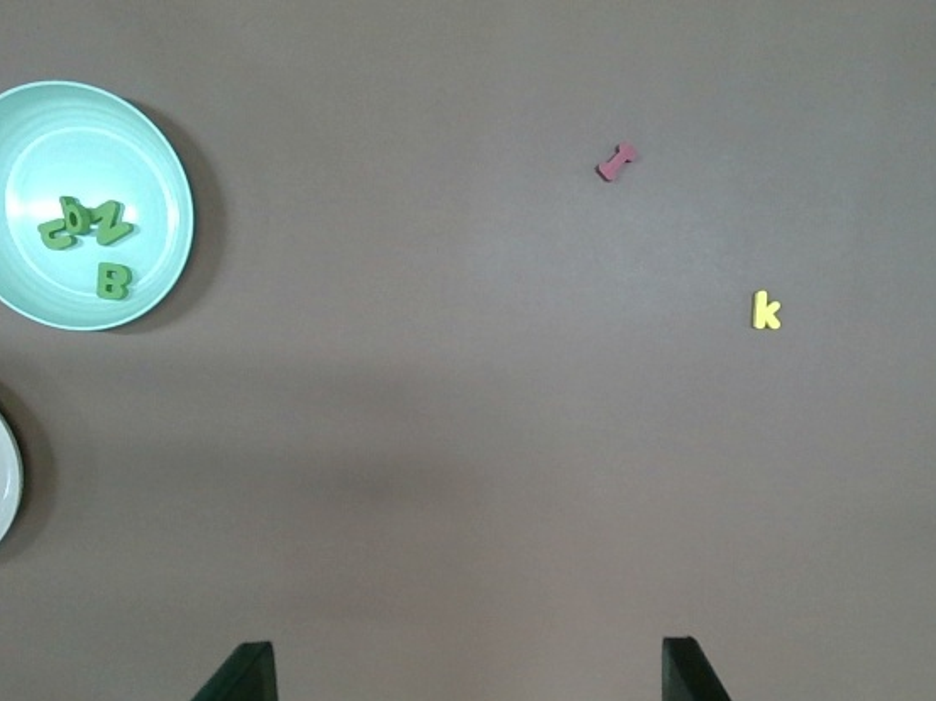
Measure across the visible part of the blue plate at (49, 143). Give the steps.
True size ~ 19.7 cm
Opposite edges: (82, 85), (82, 329)
Apparent size = 329 - 85 = 244 px
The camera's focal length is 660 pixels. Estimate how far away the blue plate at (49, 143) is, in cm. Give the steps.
Depth = focal length * true size / apparent size = 660 * 19.7 / 244 = 53.3 cm
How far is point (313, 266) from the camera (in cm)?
57.4
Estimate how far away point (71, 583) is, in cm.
61.7
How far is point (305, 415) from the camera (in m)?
0.594
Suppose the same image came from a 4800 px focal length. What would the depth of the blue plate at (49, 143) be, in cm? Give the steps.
Depth = focal length * true size / apparent size = 4800 * 19.7 / 244 = 387.5 cm
